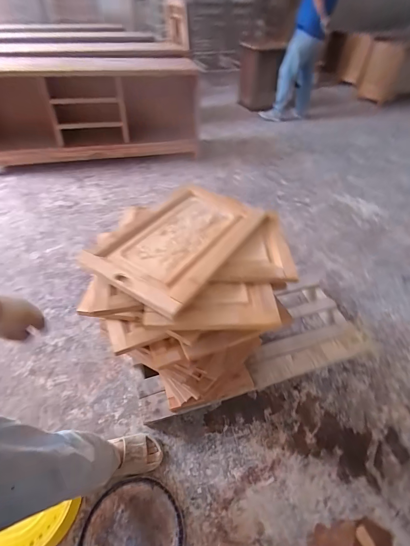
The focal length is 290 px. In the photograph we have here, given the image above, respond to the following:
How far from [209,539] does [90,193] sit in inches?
84.27

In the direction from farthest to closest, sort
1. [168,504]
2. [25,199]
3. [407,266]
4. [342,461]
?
[25,199] → [407,266] → [342,461] → [168,504]

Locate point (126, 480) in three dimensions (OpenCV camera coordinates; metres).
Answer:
(-0.256, 0.680, 0.936)

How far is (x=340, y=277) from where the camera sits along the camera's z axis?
1.660 m

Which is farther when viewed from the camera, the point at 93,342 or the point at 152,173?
the point at 152,173

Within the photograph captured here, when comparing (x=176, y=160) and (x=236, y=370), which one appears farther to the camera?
(x=176, y=160)

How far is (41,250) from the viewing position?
1771 millimetres

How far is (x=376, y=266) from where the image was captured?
5.534 feet

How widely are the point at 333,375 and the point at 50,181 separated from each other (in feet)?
7.756

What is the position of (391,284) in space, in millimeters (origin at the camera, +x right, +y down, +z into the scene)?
(1060, 64, 1625)

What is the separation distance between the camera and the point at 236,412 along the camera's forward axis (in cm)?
110.9

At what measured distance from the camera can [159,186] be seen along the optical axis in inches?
90.00

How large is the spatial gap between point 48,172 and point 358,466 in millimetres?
2729

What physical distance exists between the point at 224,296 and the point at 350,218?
171.4cm

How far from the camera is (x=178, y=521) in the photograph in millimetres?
854

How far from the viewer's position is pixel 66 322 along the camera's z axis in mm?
1361

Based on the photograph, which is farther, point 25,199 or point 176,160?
point 176,160

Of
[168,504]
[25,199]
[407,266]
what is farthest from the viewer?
[25,199]

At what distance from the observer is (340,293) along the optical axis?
1.599m

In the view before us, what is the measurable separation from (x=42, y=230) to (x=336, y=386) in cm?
186.1

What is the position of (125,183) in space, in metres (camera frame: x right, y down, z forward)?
(-0.635, -0.721, 2.290)

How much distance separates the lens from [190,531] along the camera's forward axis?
0.869m

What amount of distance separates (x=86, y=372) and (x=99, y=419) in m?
0.204
